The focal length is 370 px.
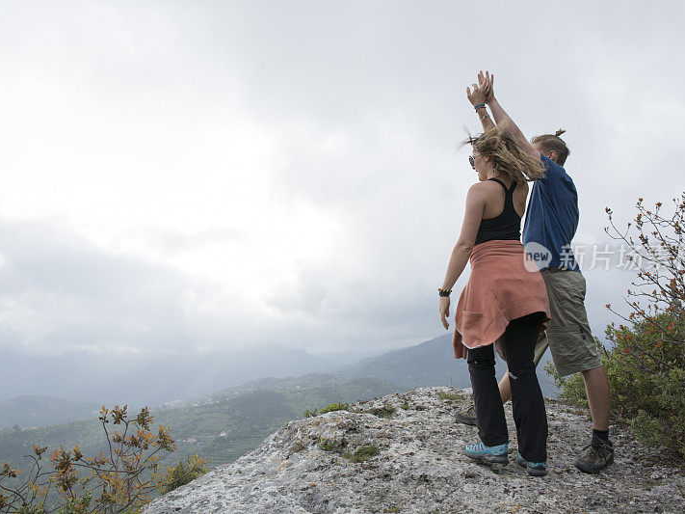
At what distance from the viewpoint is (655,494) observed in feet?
10.9

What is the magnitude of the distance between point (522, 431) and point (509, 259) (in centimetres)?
169

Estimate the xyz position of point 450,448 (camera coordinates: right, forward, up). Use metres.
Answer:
(1.27, 4.34, -2.24)

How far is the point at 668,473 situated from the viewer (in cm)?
375

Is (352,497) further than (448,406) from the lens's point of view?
No

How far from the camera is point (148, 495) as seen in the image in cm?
469

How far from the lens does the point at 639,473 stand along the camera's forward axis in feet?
12.4

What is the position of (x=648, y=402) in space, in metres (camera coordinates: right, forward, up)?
(4.03, 4.82, -1.91)

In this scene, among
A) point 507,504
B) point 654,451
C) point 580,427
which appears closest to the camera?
point 507,504

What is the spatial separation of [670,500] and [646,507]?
0.34m

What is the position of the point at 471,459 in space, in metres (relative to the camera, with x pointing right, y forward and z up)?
(1.37, 3.93, -2.14)

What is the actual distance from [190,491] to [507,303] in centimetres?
364

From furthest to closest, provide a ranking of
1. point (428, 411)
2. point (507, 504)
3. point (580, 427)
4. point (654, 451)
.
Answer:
1. point (428, 411)
2. point (580, 427)
3. point (654, 451)
4. point (507, 504)

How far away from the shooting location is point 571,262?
13.7 feet

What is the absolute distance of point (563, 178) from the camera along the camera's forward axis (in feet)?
13.3

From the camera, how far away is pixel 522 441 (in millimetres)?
3655

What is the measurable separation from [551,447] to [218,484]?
12.6 ft

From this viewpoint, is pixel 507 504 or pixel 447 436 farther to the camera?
pixel 447 436

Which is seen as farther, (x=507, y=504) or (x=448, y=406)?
(x=448, y=406)

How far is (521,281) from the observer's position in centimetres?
360

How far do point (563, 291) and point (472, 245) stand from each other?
1.24 meters

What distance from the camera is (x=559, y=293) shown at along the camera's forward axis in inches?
158

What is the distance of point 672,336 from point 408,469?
3815 millimetres
